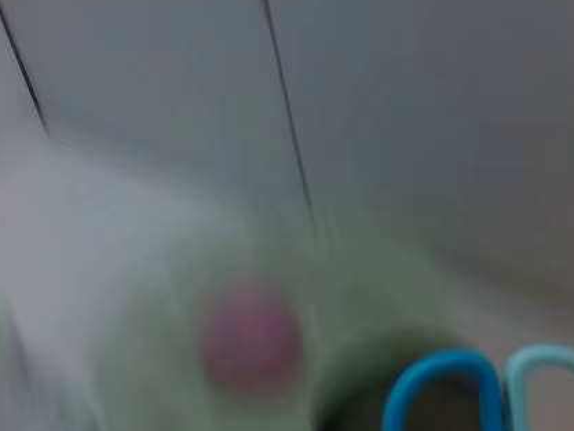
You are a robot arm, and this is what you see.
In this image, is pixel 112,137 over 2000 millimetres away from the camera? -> no
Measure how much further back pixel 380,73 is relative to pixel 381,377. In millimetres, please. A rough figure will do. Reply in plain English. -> It's 142 millimetres farther away.
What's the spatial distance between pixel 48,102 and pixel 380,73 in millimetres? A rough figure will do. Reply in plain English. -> The distance is about 474 millimetres.
